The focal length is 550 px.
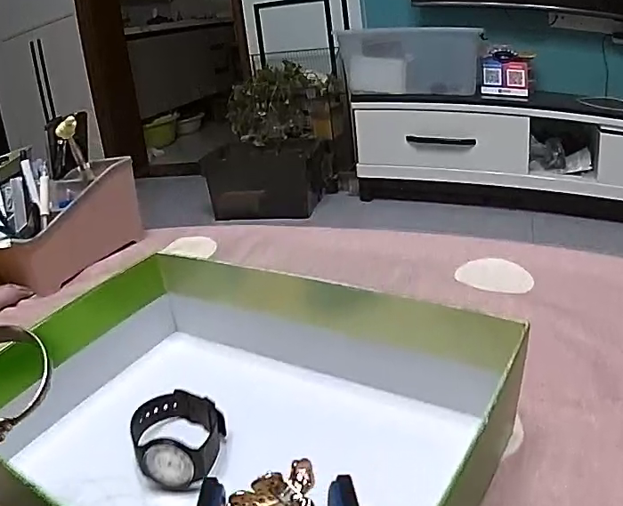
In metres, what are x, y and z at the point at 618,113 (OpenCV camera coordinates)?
(0.987, -0.494, 1.547)

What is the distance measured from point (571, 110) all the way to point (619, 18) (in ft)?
1.572

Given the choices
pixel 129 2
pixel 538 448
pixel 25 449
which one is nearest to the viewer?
pixel 538 448

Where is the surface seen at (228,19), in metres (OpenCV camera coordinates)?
(-0.592, -1.791, 3.848)

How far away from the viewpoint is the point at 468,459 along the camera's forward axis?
191mm

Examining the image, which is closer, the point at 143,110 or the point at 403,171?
the point at 403,171

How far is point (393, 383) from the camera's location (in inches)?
13.08

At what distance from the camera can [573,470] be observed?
0.857ft

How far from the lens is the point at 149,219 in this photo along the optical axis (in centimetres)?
212.6

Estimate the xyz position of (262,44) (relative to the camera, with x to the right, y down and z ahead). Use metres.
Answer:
(-0.190, -0.882, 2.182)

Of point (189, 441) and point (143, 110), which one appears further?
point (143, 110)

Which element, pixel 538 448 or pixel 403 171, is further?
pixel 403 171

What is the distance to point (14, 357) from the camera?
0.305 meters

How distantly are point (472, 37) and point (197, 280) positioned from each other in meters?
1.558

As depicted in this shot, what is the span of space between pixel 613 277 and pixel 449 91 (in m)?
1.451

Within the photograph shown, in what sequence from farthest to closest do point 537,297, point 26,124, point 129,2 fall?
point 129,2 > point 26,124 > point 537,297

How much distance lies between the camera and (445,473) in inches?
10.67

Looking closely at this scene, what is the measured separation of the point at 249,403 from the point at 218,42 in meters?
3.885

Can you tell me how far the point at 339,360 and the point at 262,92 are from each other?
71.60 inches

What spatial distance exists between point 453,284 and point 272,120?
169.8cm

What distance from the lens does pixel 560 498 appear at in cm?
24.6

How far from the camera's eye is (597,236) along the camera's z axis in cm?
160.4

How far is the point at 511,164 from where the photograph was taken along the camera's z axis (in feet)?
5.729
